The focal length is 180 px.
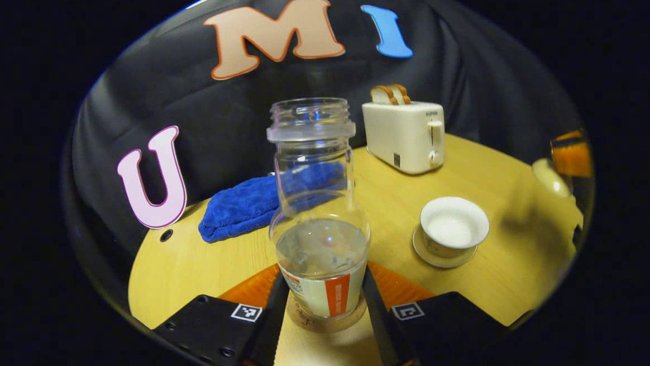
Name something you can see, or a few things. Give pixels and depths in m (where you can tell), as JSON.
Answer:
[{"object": "clear glass water bottle", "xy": [319, 218]}, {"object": "round coaster", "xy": [326, 320], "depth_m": 0.111}, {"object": "white teacup", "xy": [453, 229], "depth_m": 0.159}]

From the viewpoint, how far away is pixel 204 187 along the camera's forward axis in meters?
0.425

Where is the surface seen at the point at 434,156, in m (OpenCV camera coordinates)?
(0.215, -0.060, 0.302)

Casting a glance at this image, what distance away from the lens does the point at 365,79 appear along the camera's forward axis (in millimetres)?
434

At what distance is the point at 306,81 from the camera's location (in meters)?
0.392

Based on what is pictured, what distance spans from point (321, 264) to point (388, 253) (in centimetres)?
14.2

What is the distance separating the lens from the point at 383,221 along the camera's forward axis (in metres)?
0.245

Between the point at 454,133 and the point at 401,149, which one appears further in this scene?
the point at 454,133

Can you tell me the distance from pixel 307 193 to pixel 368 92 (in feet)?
1.663

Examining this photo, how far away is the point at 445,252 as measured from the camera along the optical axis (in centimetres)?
13.7

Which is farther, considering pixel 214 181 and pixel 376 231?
pixel 214 181

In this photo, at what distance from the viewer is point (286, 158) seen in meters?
0.075

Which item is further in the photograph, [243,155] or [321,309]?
[243,155]

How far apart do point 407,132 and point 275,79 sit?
0.337 meters

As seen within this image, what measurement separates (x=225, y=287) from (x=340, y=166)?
0.236 metres

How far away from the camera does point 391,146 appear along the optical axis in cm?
35.7

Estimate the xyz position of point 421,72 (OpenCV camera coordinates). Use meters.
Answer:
(0.340, -0.448, 0.446)

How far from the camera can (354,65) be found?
0.405 meters
